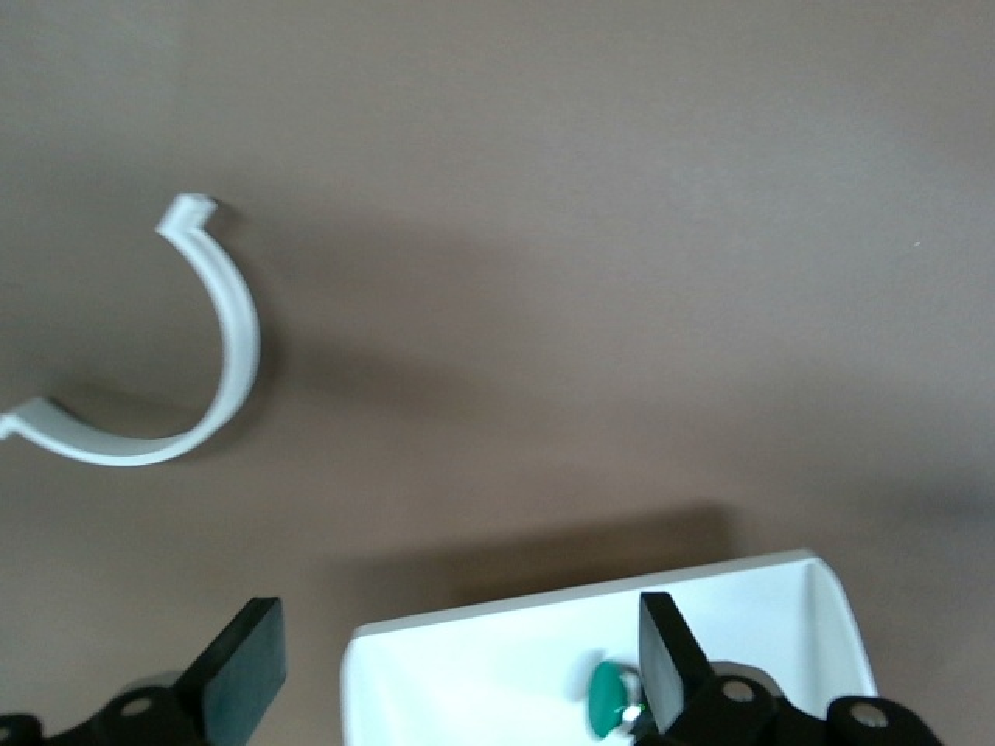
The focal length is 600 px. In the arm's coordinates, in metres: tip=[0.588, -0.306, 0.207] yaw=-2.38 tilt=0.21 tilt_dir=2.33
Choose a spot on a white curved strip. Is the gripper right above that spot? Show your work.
White curved strip: pixel (240, 342)
Where the gripper would land: (484, 381)
Error right in the image ≈ -0.139 m
Error up in the image ≈ 0.031 m
Image right, in the arm's axes = (cos(yaw), sin(yaw)) = (cos(-2.38), sin(-2.38)) = (-0.724, -0.690)
Image up, in the arm's axes = (-sin(yaw), cos(yaw)) = (0.690, -0.724)
Move = error right × image right + error up × image up = -0.139 × (-0.724, -0.690) + 0.031 × (0.690, -0.724) = (0.122, 0.073) m
Target = tip + move = (0.588, -0.306) + (0.122, 0.073) = (0.710, -0.233) m
Length of the move = √(0.122² + 0.073²) = 0.142 m
Lined up (within 0.02 m)? 0.142 ≥ 0.02, so no
